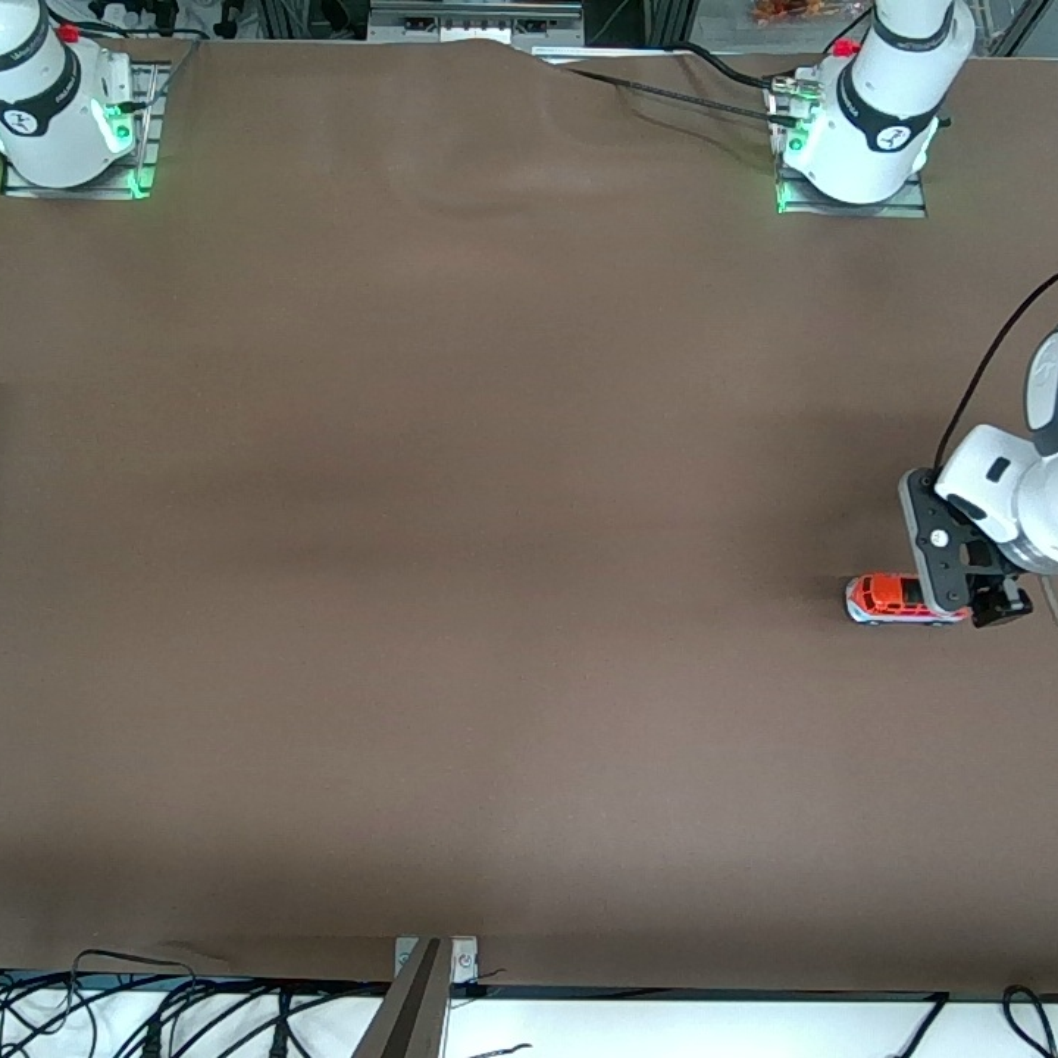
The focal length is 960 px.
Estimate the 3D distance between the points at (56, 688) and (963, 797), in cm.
97.8
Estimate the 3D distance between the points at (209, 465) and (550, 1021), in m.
0.70
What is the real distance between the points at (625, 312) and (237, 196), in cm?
52.7
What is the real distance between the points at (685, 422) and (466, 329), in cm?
29.0
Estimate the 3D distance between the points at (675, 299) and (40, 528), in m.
0.81
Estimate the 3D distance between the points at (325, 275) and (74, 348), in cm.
32.3
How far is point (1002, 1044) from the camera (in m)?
0.94
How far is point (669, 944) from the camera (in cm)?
96.5
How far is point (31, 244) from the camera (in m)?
1.23
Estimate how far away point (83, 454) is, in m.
1.14
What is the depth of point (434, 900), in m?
0.98
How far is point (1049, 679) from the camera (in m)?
1.05
